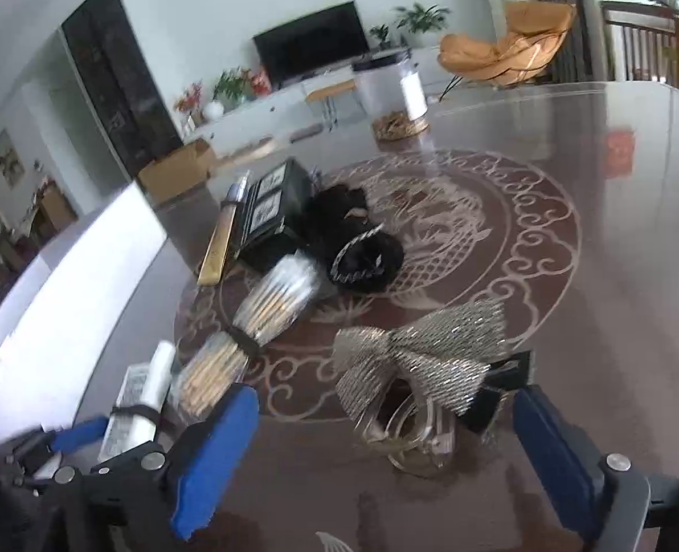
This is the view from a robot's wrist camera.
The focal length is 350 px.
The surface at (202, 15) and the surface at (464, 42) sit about 2.247 metres from each other.
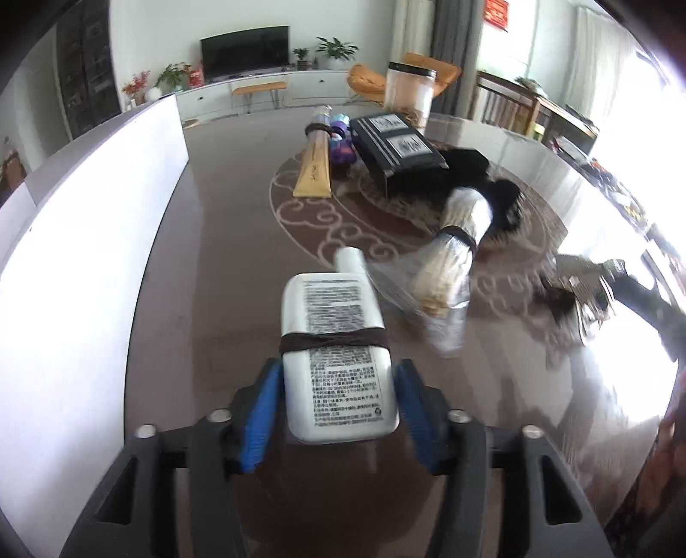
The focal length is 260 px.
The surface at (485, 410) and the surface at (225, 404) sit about 0.140 metres from each other.
